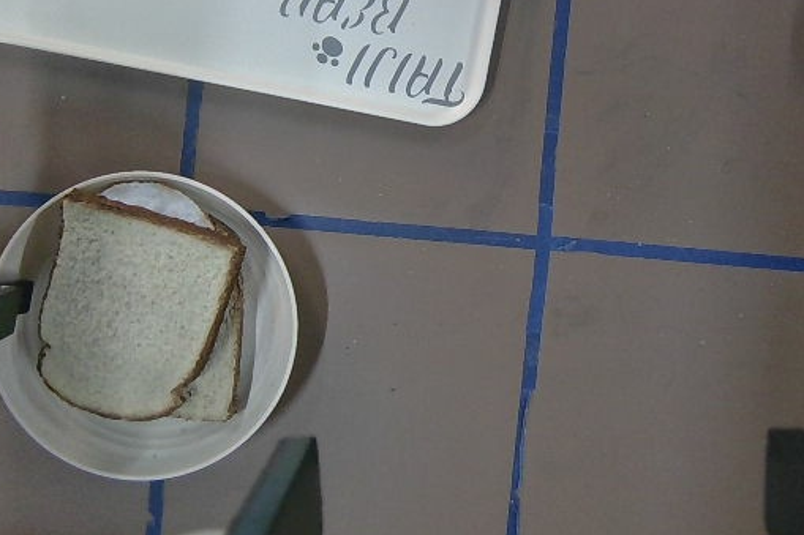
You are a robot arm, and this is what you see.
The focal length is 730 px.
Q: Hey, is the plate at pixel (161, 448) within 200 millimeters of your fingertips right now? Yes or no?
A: no
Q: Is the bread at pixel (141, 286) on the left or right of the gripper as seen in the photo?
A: left
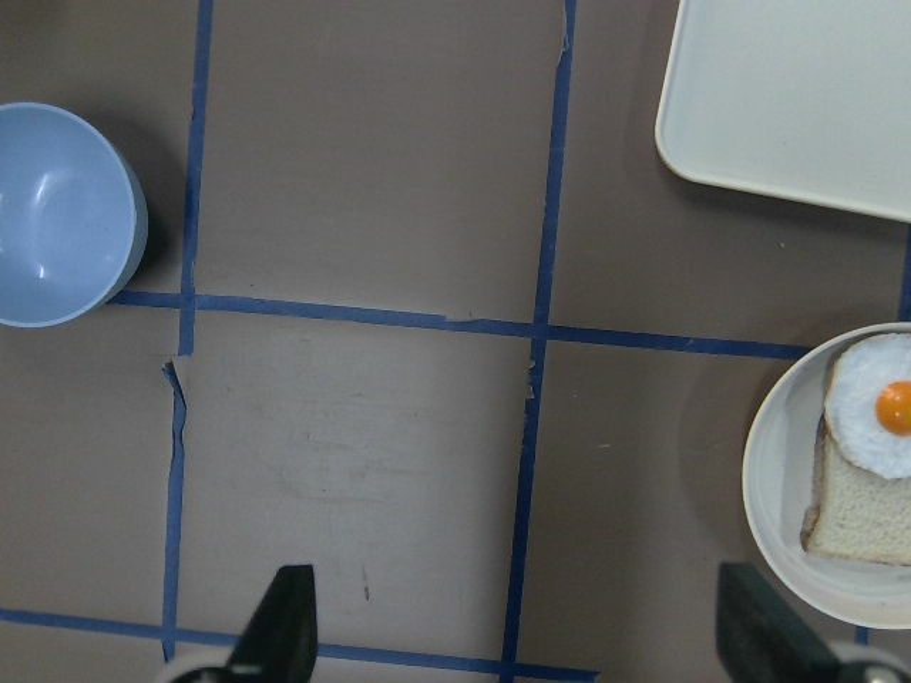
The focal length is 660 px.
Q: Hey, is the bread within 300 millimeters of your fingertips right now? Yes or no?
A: no
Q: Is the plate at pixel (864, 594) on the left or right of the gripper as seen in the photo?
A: right
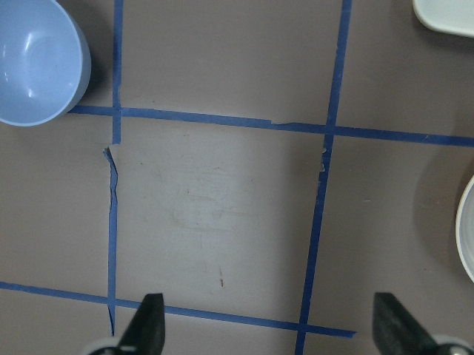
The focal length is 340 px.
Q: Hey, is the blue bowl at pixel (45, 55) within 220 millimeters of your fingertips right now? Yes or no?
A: no
